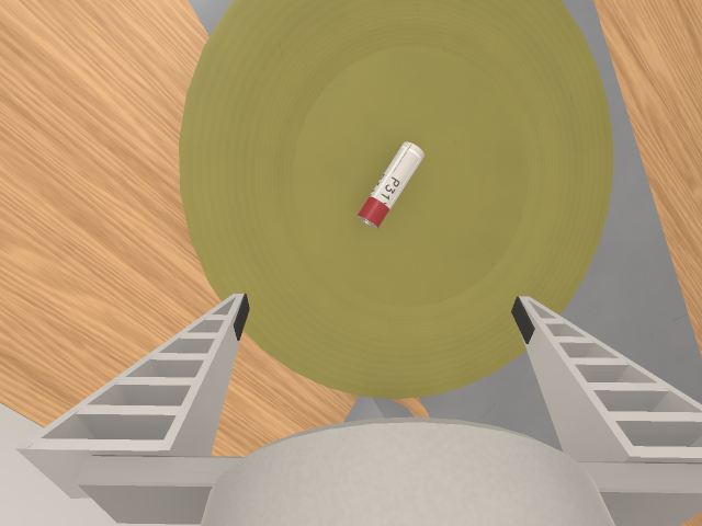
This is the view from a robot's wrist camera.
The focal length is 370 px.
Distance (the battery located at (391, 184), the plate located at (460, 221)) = 0.058 metres
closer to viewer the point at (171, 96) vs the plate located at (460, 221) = The point at (171, 96)
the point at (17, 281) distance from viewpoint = 0.184 metres
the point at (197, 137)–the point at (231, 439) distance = 0.174 metres
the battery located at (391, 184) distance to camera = 0.206 metres
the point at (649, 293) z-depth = 0.291 metres
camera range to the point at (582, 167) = 0.243 metres
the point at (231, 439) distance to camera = 0.224 metres
